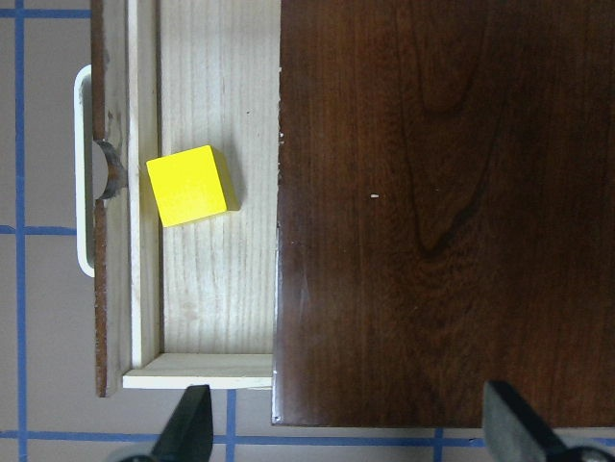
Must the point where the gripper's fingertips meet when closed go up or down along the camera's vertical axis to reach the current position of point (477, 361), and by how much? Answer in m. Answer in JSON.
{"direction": "down", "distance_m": 0.028}

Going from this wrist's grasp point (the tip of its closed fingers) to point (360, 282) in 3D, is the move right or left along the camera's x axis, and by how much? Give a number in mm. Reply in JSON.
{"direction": "right", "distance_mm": 21}

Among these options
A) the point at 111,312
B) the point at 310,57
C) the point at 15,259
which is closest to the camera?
the point at 310,57

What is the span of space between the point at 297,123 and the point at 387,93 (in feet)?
0.201

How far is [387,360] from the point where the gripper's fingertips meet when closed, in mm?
145

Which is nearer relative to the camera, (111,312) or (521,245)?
(521,245)

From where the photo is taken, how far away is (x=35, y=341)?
0.512m

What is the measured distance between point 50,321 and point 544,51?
0.548m

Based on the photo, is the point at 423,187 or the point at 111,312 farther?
the point at 111,312

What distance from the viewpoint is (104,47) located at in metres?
0.307

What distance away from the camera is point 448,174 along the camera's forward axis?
0.290 meters

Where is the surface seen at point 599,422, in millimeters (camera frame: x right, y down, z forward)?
(196, 129, 301)

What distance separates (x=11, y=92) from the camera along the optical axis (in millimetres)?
498

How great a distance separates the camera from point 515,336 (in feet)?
0.974

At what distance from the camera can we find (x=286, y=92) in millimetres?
286

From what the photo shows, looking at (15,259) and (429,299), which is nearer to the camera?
(429,299)

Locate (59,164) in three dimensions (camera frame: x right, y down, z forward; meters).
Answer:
(-0.283, -0.077, 0.502)

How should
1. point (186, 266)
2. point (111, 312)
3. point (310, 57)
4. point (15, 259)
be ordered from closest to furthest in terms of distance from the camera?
point (310, 57), point (111, 312), point (186, 266), point (15, 259)

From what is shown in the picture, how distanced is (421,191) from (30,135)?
448 millimetres

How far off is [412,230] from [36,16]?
1.590 feet

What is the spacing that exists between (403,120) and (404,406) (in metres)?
0.189

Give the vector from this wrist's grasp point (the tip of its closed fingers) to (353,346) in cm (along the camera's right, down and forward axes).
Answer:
(1.6, 1.8, 13.6)

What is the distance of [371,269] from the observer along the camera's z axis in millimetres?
293

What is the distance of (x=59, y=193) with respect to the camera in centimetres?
50.4

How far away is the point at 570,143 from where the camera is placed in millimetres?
289

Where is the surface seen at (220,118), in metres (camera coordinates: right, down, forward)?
(-0.075, -0.096, 0.374)

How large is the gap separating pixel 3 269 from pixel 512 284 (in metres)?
0.530
